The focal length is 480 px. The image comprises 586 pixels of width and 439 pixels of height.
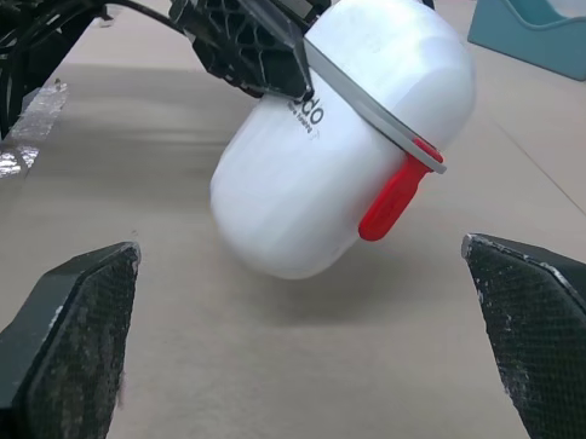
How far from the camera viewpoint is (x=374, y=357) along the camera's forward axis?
203 mm

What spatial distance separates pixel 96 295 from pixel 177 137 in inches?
10.68

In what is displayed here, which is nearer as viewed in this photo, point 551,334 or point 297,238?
point 551,334

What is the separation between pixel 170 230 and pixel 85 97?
0.607 ft

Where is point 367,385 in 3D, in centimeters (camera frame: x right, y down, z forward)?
(2.9, 6.6, 19.2)

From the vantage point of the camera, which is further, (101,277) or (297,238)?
(297,238)

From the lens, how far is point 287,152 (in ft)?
0.532

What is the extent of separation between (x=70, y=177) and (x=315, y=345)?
0.603 feet

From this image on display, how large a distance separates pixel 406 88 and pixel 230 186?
71 mm

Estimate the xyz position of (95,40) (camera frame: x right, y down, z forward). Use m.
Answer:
(-0.201, -0.182, 0.464)

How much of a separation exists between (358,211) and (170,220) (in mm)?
132

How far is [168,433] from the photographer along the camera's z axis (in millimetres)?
167

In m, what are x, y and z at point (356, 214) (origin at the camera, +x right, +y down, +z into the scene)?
(0.021, -0.002, 0.163)

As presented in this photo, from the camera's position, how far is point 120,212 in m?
0.261

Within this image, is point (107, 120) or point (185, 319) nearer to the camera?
point (185, 319)

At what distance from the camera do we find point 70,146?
30.9cm

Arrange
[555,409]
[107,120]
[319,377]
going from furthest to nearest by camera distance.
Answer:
[107,120] > [319,377] > [555,409]

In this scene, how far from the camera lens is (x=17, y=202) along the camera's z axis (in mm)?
259

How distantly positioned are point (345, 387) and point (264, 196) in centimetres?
8.4

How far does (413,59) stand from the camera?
0.481ft

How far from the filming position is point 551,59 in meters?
0.534

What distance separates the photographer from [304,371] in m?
0.193

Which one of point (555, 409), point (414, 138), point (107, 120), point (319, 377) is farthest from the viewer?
point (107, 120)
